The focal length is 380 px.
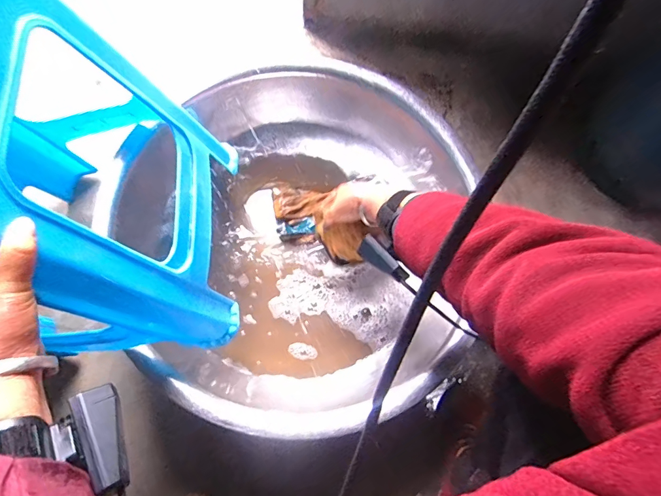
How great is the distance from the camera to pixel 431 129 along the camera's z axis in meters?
0.670

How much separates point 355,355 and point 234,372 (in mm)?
204

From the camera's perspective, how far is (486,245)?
0.328m

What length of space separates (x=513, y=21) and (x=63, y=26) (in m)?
0.811

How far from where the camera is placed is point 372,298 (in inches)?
26.61

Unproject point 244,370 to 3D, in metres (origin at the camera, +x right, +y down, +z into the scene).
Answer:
(-0.144, 0.201, 0.619)

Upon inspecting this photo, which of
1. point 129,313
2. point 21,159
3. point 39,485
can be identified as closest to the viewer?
point 39,485

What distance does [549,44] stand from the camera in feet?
2.675

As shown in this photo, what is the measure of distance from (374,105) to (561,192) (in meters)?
0.402

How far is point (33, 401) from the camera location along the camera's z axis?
0.239 m

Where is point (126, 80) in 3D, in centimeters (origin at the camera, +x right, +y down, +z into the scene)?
(-23.1, -18.9, 41.0)

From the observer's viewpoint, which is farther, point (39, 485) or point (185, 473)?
point (185, 473)

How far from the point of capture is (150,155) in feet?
1.922

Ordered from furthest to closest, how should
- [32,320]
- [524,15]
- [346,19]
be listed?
[346,19], [524,15], [32,320]

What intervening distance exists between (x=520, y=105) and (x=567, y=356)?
851 mm

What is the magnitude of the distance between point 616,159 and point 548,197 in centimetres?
14.1

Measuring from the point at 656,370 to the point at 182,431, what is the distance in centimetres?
63.5

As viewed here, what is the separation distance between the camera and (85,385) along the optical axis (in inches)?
23.72

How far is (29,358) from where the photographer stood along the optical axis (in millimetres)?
249

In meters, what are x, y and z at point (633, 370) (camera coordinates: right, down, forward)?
(0.147, 0.060, 0.207)

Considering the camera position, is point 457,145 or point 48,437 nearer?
point 48,437

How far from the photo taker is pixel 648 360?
201 mm

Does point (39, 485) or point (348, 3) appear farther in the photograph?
point (348, 3)
